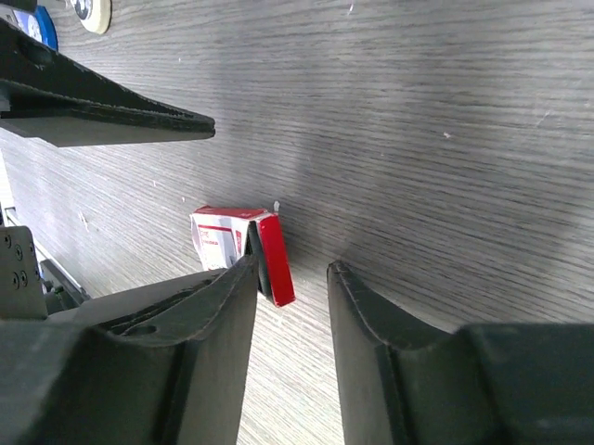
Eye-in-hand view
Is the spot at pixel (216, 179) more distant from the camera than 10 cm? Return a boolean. true
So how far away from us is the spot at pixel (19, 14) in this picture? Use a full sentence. The z-distance from the camera to the spot at pixel (19, 14) is 30.5 cm.
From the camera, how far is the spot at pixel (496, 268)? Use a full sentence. Relative to the camera, the spot at pixel (496, 268) sits at a depth of 10.9 cm.
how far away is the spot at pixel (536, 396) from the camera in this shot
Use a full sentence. The distance between the lens and the spot at pixel (536, 396) is 3.0 cm.
